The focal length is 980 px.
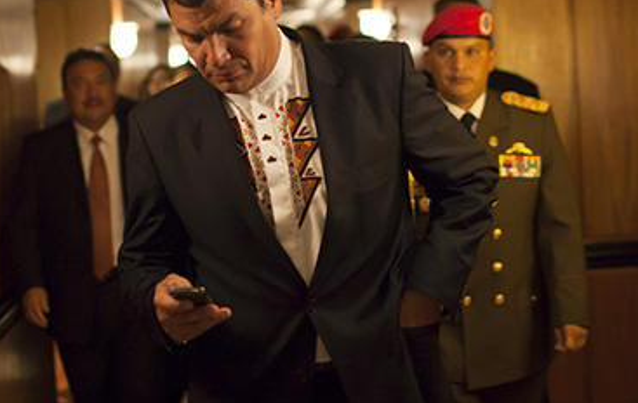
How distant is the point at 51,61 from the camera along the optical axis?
27.5ft

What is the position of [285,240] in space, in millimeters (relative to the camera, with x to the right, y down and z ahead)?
(-63, 73, 1862)

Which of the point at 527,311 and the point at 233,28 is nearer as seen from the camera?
the point at 233,28

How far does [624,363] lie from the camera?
476 centimetres

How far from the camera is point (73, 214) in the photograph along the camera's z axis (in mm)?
4004

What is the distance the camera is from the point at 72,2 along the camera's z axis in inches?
330

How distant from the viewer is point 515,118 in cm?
309

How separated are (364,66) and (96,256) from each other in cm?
240

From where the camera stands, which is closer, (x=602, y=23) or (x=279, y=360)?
(x=279, y=360)

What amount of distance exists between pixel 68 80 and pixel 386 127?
2630 mm

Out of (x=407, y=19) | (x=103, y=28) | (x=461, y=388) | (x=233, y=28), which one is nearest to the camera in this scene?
(x=233, y=28)

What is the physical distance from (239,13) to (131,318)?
7.90ft

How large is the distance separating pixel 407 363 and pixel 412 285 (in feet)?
0.51

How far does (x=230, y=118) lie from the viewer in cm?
188

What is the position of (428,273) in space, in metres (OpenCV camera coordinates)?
(0.20, 0.13, 1.82)

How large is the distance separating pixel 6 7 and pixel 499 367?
9.29ft

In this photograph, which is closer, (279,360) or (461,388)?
(279,360)

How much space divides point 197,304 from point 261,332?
7.4 inches

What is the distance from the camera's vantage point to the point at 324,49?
1.93 m

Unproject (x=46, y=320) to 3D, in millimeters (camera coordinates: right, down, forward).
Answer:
(-1126, 490, 4024)

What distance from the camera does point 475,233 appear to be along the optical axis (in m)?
1.85

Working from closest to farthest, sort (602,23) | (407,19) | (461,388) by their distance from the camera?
(461,388) → (602,23) → (407,19)

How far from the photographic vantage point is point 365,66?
188cm
